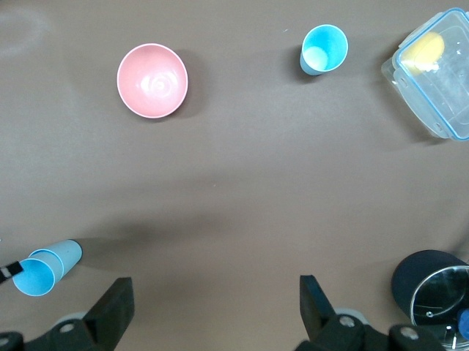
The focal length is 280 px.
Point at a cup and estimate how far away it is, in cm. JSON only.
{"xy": [325, 49], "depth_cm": 54.0}
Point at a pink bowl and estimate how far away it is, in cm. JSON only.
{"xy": [152, 73], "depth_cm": 56.2}
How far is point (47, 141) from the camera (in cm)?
60.2
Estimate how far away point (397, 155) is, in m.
0.568
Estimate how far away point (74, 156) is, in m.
0.604
